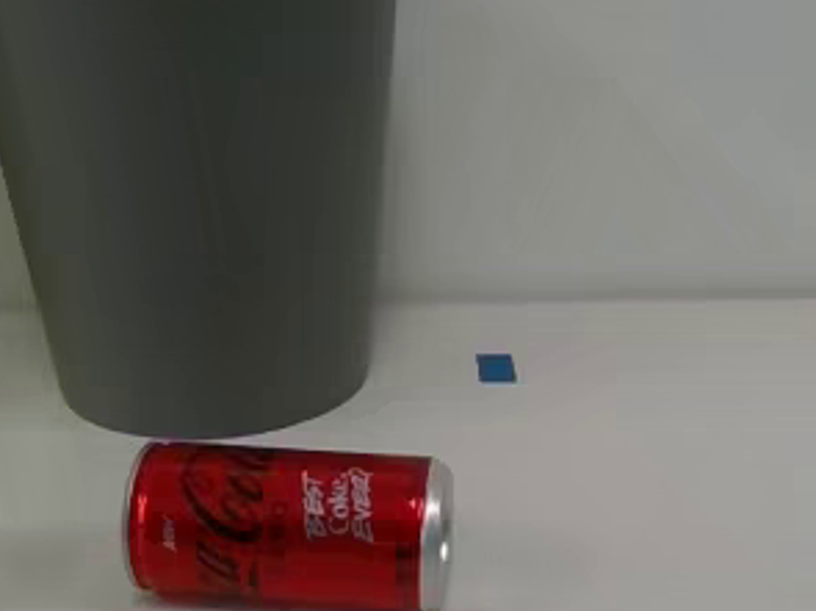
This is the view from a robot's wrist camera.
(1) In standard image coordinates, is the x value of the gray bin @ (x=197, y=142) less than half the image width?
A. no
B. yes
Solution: B. yes
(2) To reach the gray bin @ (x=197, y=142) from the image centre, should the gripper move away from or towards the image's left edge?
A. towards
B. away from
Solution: A. towards
